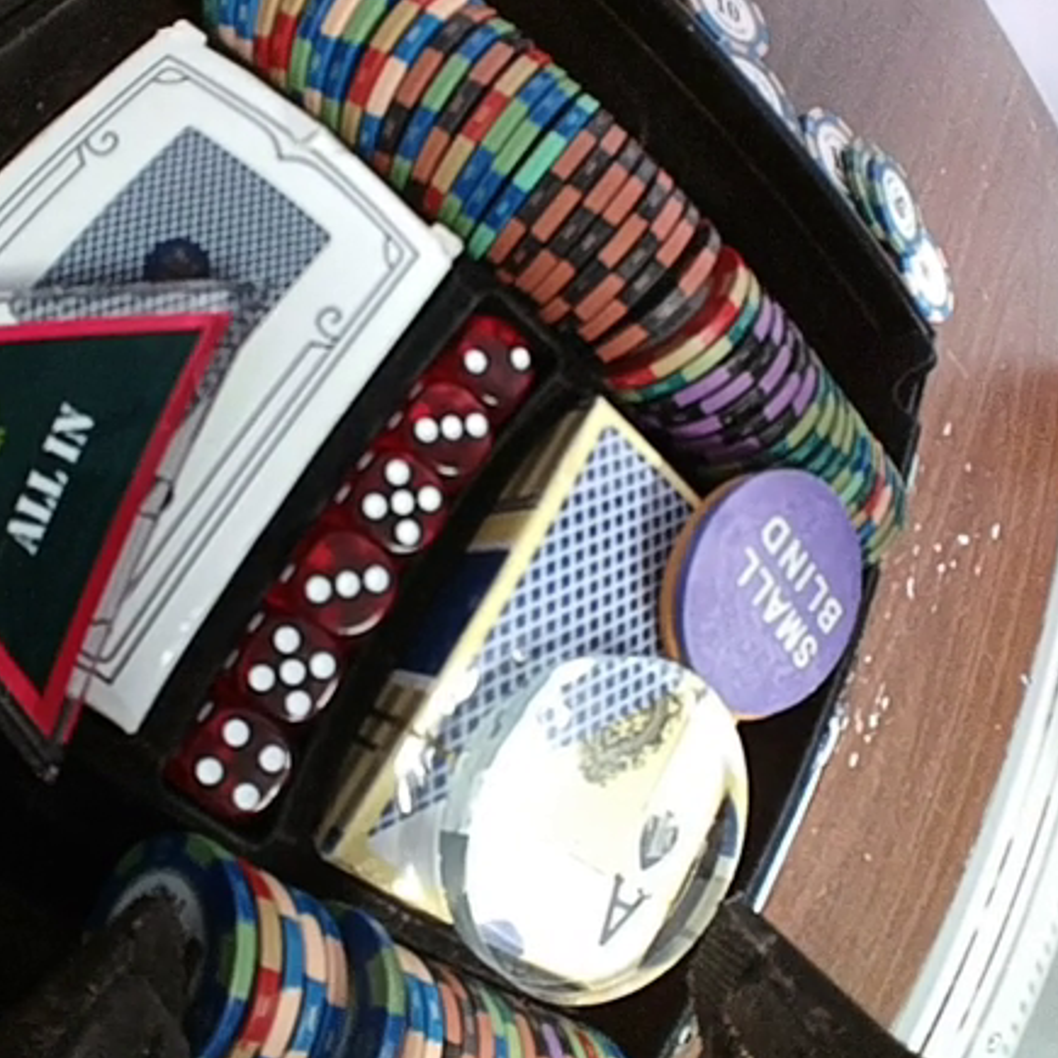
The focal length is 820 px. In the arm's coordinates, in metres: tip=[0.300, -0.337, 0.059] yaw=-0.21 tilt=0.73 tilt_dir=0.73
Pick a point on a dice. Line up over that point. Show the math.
Dice: at (232, 762)
Going straight down, the gripper lands at: (371, 898)
Gap right in the picture ≈ -0.020 m
Gap up in the picture ≈ 0.021 m
Picture right, in the arm's axes = (cos(yaw), sin(yaw)) = (cos(-0.21), sin(-0.21)) = (0.978, -0.208)
Picture up, in the arm's axes = (-sin(yaw), cos(yaw)) = (0.208, 0.978)
Move = gap right × picture right + gap up × picture up = -0.020 × (0.978, -0.208) + 0.021 × (0.208, 0.978) = (-0.015, 0.025) m
Target = tip + move = (0.300, -0.337) + (-0.015, 0.025) = (0.285, -0.312) m
Distance to move = √((-0.015)² + 0.025²) = 0.029 m
Lined up before the move (within 0.02 m)? 0.029 ≥ 0.02, so no
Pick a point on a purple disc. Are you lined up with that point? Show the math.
Purple disc: at (767, 592)
Going straight down, the gripper lands at: (371, 898)
Gap right in the picture ≈ 0.072 m
Gap up in the picture ≈ 0.048 m
Picture right, in the arm's axes = (cos(yaw), sin(yaw)) = (cos(-0.21), sin(-0.21)) = (0.978, -0.208)
Picture up, in the arm's axes = (-sin(yaw), cos(yaw)) = (0.208, 0.978)
Move = gap right × picture right + gap up × picture up = 0.072 × (0.978, -0.208) + 0.048 × (0.208, 0.978) = (0.080, 0.032) m
Target = tip + move = (0.300, -0.337) + (0.080, 0.032) = (0.380, -0.305) m
Distance to move = √(0.080² + 0.032²) = 0.086 m
Lined up (within 0.02 m)? 0.086 ≥ 0.02, so no
